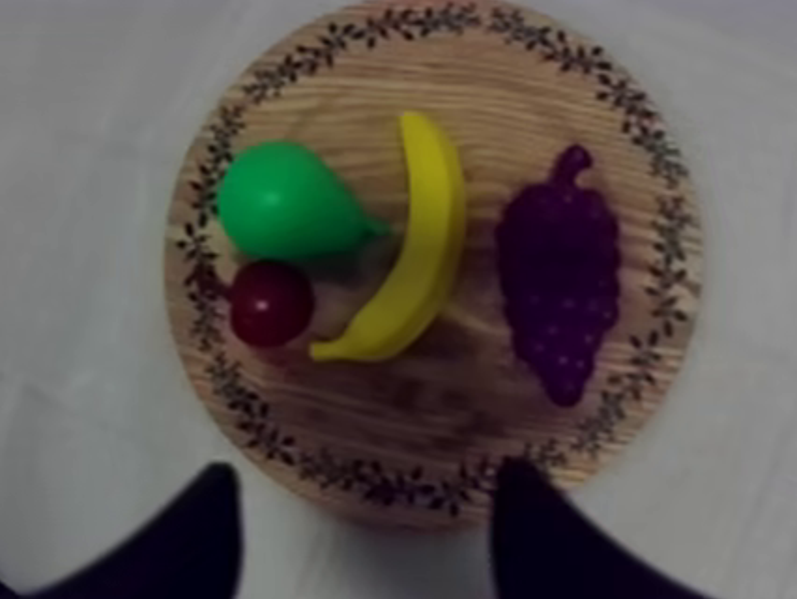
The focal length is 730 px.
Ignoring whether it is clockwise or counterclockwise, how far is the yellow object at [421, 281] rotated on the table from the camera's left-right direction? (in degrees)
68
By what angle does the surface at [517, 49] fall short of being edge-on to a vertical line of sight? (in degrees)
83
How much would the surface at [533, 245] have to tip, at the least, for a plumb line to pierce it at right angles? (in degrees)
23
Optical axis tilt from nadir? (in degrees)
9
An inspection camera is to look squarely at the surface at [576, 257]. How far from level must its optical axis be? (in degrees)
82
